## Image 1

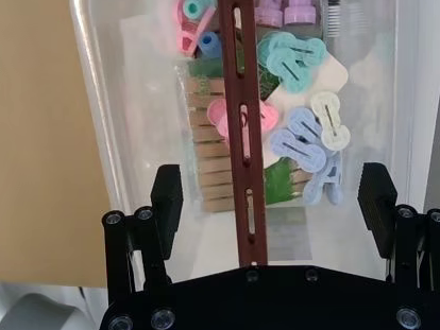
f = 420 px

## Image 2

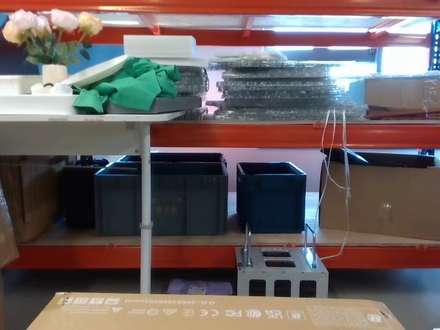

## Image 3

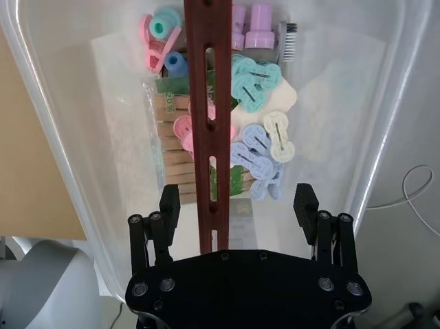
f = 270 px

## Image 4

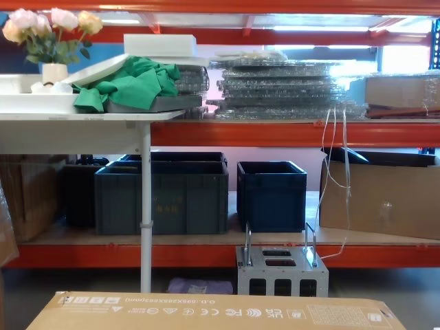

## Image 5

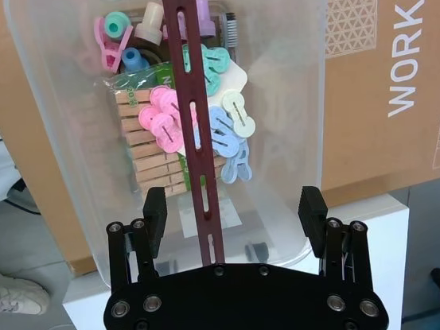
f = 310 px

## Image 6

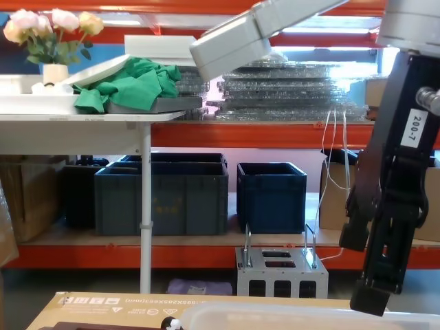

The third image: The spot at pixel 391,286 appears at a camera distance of 132 centimetres.
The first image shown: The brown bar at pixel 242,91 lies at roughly 21 centimetres from the camera.
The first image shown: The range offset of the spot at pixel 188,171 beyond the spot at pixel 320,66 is 6 centimetres.
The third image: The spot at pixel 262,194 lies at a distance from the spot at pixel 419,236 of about 129 centimetres.
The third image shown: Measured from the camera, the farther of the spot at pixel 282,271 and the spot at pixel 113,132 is the spot at pixel 113,132.
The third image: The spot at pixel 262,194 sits 30 centimetres from the camera.
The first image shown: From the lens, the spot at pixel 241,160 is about 23 centimetres away.
